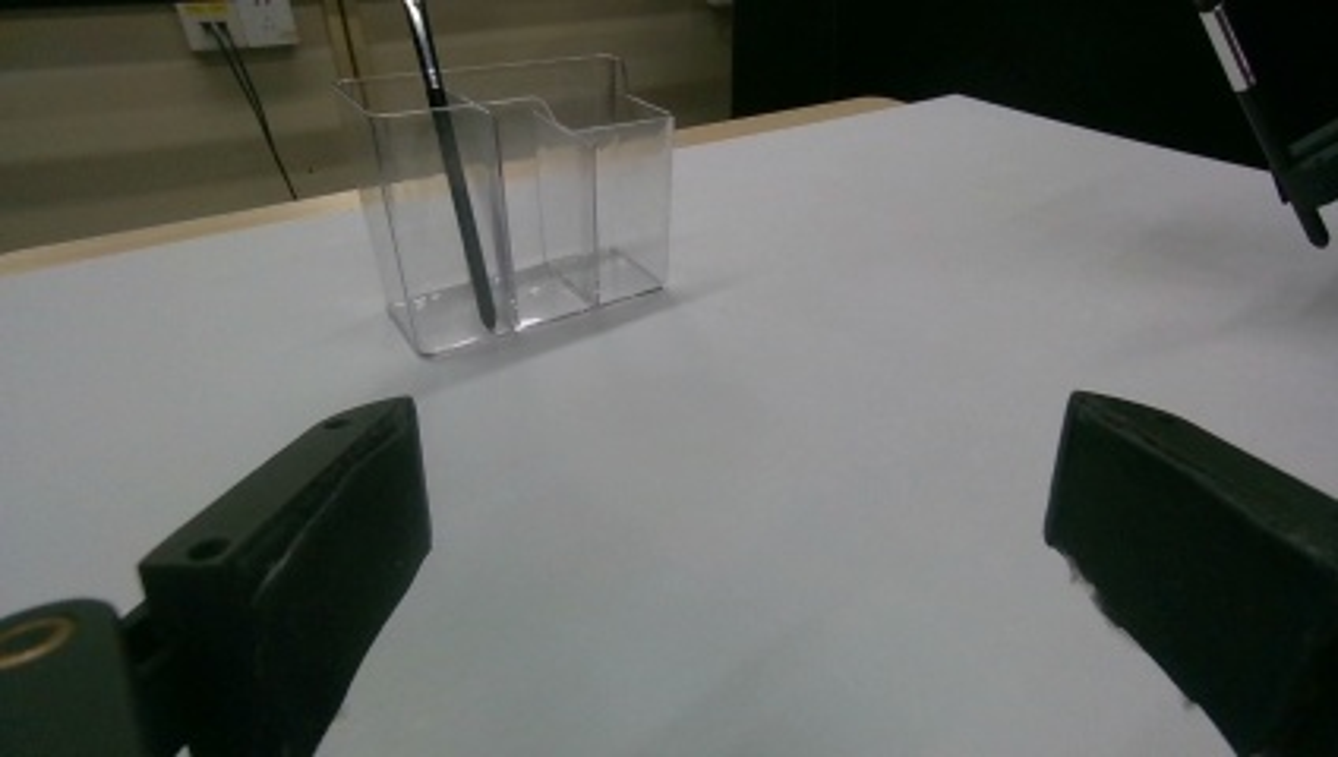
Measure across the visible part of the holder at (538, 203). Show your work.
Real size ≈ 11.7 cm
Edge pixels: (496, 63), (551, 319)
Apparent size = √((551 - 496)² + (319 - 63)²) = 262 px
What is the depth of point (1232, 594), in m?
0.061
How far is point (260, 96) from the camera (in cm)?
127.6
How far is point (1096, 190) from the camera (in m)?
0.483
